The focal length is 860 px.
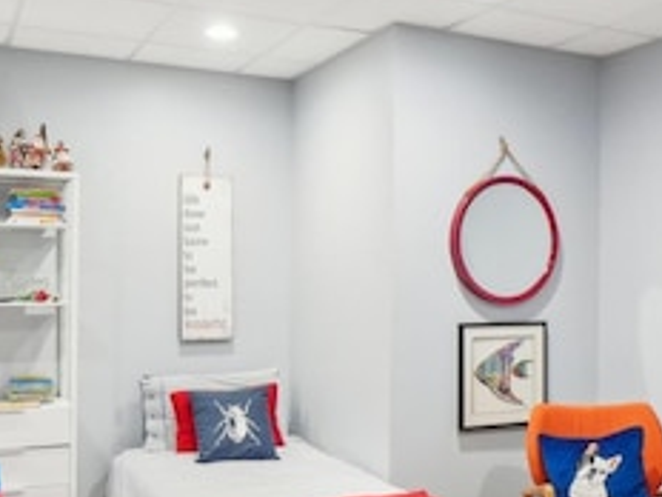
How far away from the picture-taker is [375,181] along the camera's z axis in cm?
446

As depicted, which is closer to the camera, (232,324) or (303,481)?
(303,481)

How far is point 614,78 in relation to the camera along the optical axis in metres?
4.85

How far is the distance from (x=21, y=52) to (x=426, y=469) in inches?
124

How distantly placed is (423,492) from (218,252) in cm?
201

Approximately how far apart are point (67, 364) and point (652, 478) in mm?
2992

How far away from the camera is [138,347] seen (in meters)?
5.02

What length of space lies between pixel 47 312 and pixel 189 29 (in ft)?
5.71

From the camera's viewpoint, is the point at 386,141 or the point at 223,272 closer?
the point at 386,141

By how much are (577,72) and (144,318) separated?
285cm

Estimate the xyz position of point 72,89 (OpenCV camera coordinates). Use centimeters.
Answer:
(-146, -89, 494)

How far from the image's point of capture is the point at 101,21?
14.1 feet

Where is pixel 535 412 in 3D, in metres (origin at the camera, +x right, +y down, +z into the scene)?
(0.92, 0.75, 3.86)

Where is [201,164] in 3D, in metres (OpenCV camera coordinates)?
(-0.78, -0.50, 5.21)

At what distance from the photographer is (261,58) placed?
16.2ft

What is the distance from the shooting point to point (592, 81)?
4933 millimetres

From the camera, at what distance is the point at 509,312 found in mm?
4606

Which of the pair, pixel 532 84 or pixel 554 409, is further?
pixel 532 84

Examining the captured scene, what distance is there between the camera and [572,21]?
424 cm

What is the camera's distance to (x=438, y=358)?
436 centimetres

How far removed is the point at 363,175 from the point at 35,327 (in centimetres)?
200
